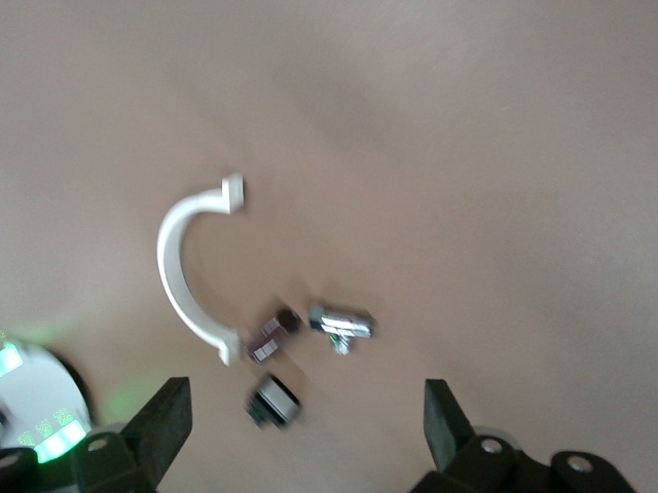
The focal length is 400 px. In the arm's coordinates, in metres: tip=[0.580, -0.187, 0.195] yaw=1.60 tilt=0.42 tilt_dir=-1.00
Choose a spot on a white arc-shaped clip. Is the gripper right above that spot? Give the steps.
White arc-shaped clip: pixel (227, 199)
Where the gripper would land: (403, 257)
Offset right in the picture ≈ -0.160 m
Offset up in the picture ≈ 0.047 m
Picture right, in the arm's axes = (cos(yaw), sin(yaw)) = (cos(1.60), sin(1.60)) = (-0.029, 1.000)
Picture up, in the arm's axes = (-sin(yaw), cos(yaw)) = (-1.000, -0.029)
Move = offset right * picture right + offset up * picture up = -0.160 * (-0.029, 1.000) + 0.047 * (-1.000, -0.029) = (-0.042, -0.161) m
Goal = tip + move = (0.580, -0.187) + (-0.042, -0.161) = (0.538, -0.348) m
Distance to move = sqrt((-0.042)^2 + (-0.161)^2) = 0.166 m
Lined up (within 0.02 m)? 0.166 >= 0.02, so no
